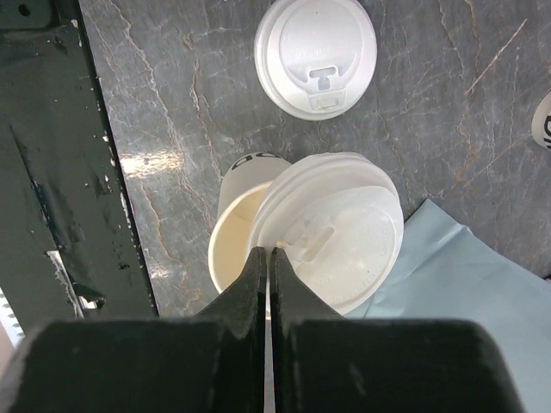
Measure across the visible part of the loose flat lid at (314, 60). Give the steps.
Physical size ≈ 8.6 cm
Endpoints: (254, 60), (376, 60)
Size in the image = 376 − 254 = 122 px
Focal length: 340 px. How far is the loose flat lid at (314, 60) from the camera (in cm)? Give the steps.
Distance from the camera = focal length × physical size ÷ size in the image = 340 × 8.6 ÷ 122 = 24.0 cm
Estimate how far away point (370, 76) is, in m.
0.240
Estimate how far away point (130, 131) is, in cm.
25.0
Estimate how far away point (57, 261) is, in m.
0.276
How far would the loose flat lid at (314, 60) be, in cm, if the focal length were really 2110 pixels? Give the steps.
Distance from the camera = focal length × physical size ÷ size in the image = 2110 × 8.6 ÷ 122 = 148.7 cm
